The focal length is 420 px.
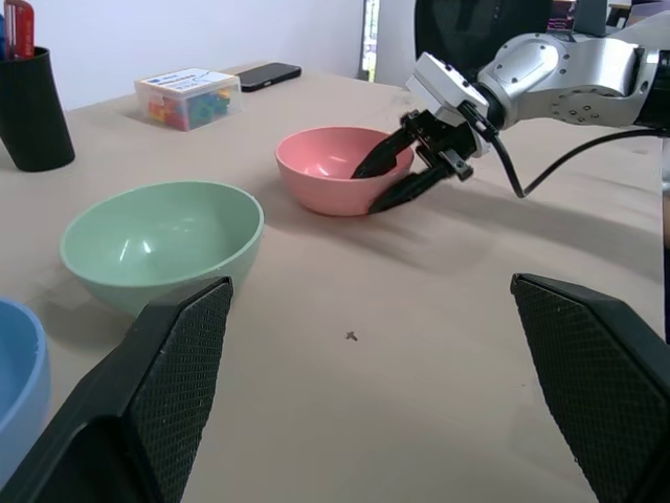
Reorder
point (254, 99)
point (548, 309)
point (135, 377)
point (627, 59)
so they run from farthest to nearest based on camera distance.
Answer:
point (254, 99)
point (627, 59)
point (548, 309)
point (135, 377)

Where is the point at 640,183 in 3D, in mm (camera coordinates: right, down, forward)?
(332, -76, 444)

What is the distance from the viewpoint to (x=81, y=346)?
0.819ft

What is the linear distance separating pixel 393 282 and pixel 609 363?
0.793 ft

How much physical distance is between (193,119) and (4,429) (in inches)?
19.19

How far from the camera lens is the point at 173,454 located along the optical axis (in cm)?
6.7

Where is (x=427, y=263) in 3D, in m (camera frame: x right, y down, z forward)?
(0.073, 0.008, 0.325)

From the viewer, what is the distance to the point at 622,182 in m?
0.444

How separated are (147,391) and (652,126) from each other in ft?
1.377

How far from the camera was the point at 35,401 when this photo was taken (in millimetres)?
169

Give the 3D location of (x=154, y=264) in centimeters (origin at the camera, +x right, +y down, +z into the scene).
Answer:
(-13.8, 0.9, 31.4)

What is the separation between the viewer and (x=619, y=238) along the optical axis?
355mm

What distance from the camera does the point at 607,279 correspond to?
0.313 m

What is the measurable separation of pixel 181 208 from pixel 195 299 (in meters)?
0.281

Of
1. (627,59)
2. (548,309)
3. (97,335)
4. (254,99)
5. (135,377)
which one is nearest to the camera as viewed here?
(135,377)

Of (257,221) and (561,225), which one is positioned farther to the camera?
(561,225)

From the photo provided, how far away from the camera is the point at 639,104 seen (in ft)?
1.053

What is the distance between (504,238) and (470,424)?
185mm

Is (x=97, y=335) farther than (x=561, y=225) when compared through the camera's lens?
No

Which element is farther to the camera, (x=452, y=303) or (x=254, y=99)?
(x=254, y=99)

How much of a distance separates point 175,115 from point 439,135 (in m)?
0.387

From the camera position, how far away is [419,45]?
48.24 inches

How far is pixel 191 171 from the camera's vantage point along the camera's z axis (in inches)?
17.84
